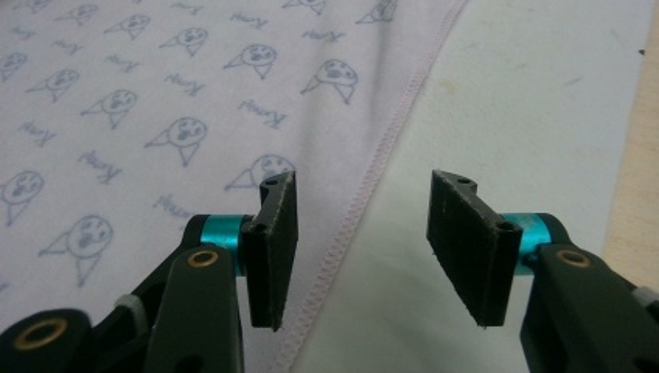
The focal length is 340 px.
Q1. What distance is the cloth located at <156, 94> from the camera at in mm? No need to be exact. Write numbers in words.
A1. One hundred eighty-five millimetres.

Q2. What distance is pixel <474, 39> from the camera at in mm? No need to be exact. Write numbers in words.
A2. One hundred seventy-five millimetres.

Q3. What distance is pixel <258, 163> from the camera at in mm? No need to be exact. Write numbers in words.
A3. One hundred forty-nine millimetres.

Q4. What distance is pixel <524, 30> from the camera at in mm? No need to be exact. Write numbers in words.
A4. One hundred seventy-four millimetres.

